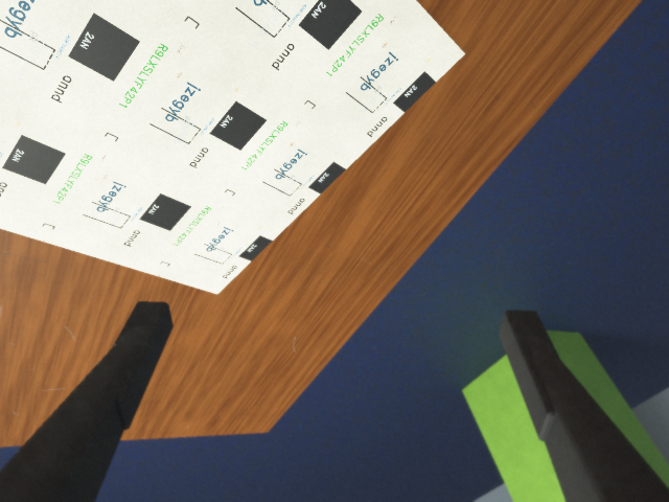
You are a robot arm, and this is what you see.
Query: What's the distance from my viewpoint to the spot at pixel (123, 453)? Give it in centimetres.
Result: Depth: 231.6 centimetres.
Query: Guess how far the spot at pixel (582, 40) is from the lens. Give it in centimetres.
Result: 26.1 centimetres.
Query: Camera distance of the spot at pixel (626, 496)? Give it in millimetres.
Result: I'd estimate 75 millimetres.
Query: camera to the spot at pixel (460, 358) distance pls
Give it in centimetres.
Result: 252.0 centimetres from the camera.
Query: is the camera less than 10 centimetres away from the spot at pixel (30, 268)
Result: no
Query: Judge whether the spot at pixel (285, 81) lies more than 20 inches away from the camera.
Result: no
